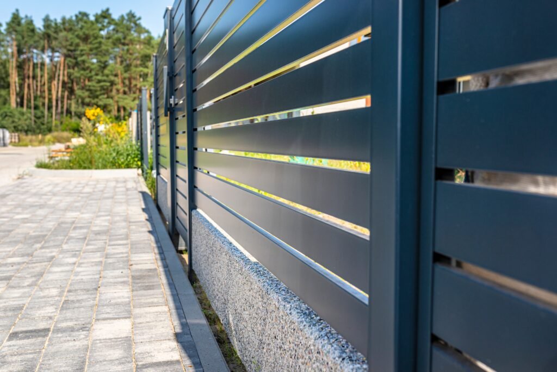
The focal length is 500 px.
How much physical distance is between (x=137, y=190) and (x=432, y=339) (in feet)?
34.9

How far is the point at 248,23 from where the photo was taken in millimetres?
2469

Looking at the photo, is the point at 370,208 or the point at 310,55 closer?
the point at 370,208

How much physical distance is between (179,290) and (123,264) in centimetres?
115

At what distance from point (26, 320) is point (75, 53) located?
6086 cm

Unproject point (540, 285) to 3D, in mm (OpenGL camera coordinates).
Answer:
(410, -156, -776)

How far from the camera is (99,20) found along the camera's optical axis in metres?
58.6

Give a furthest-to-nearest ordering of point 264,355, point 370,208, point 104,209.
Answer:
1. point 104,209
2. point 264,355
3. point 370,208

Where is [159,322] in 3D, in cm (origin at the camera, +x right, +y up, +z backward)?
(-79, -91, -331)

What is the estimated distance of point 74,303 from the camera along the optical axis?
3.72 metres

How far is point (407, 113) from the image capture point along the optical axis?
1.06m

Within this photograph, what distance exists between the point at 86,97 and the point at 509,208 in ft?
195

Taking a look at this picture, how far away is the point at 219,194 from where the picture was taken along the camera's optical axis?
3.29 metres

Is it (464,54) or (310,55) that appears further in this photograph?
(310,55)

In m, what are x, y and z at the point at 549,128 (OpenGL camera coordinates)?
(0.42, 0.09, -0.76)

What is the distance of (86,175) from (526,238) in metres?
14.0

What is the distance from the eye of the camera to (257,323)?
229 centimetres

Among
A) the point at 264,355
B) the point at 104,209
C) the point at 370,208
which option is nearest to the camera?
the point at 370,208

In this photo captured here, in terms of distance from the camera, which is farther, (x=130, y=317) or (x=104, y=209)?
(x=104, y=209)

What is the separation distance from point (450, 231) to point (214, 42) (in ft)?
8.88

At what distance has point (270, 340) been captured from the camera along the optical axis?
209cm

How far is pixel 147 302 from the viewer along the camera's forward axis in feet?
12.2

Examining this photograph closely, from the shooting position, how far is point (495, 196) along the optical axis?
87cm
